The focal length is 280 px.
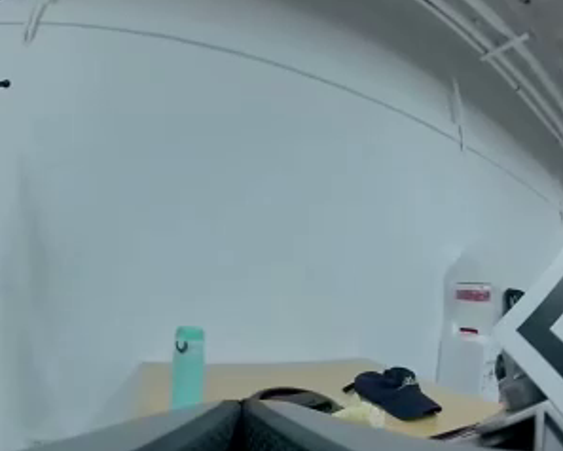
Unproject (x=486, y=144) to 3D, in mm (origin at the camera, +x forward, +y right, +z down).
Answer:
(2412, 1881, -761)

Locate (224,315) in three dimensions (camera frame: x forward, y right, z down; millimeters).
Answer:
(1109, -226, 365)

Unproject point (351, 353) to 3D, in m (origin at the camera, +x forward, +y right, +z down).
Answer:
(1.364, 0.367, 0.636)

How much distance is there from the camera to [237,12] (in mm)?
1404

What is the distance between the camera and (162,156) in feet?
3.62

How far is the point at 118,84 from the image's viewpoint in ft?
3.50

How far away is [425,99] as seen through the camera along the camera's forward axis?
203.1 centimetres

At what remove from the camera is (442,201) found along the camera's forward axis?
6.243 feet

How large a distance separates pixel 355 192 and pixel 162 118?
101.1 centimetres

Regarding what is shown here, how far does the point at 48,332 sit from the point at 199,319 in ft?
1.92

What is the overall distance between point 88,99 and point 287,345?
4.490ft

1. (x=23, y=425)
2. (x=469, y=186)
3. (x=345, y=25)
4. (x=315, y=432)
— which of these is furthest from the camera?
(x=469, y=186)

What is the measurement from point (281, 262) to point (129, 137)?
83.3 centimetres

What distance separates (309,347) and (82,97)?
1487mm

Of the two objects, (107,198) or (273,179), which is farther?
(273,179)

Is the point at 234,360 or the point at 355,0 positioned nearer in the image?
the point at 234,360

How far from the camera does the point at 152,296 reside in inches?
39.16

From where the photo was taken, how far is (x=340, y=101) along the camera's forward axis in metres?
1.60

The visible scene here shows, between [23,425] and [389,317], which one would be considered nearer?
[23,425]

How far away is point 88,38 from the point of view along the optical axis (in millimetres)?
1030

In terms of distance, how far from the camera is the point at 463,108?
231.5 cm

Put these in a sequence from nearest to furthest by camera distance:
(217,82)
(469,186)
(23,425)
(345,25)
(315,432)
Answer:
(315,432) < (23,425) < (217,82) < (345,25) < (469,186)

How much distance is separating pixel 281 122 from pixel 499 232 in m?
2.17
